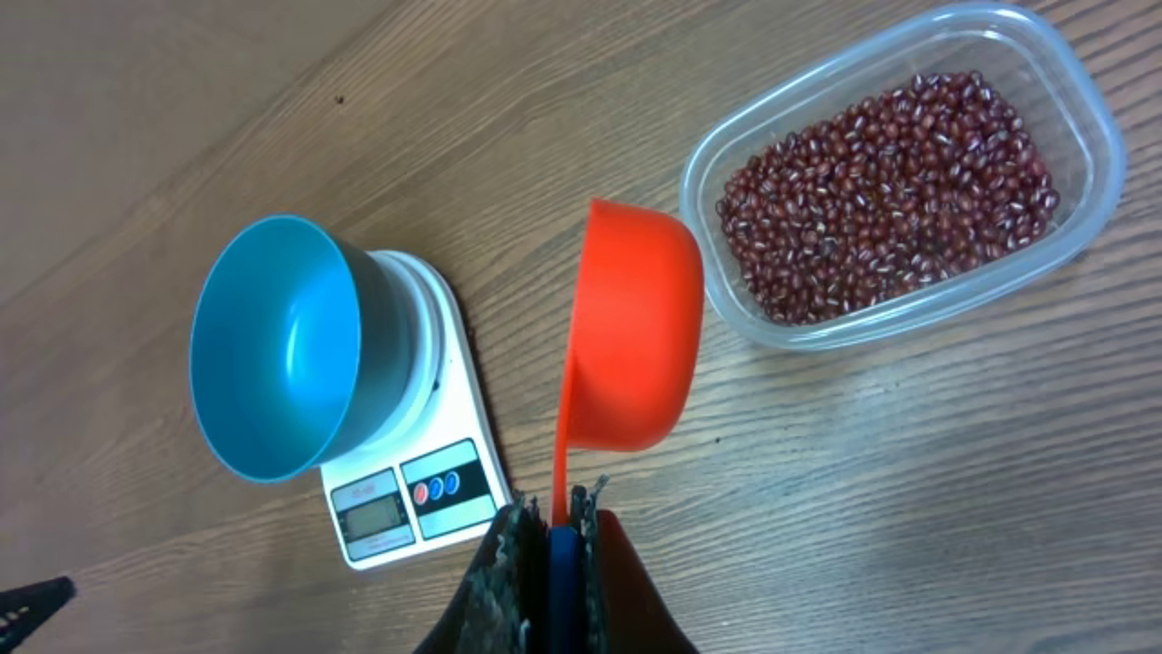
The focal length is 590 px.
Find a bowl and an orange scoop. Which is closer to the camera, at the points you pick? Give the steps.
Bowl: pixel (990, 37), depth ≈ 23.7 cm
Orange scoop: pixel (630, 355), depth ≈ 11.0 cm
Depths: 11.0 < 23.7
Answer: orange scoop
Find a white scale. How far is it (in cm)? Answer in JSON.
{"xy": [418, 487], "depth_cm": 40.6}
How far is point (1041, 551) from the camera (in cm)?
26.3
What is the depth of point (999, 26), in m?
0.232
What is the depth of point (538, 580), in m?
0.069
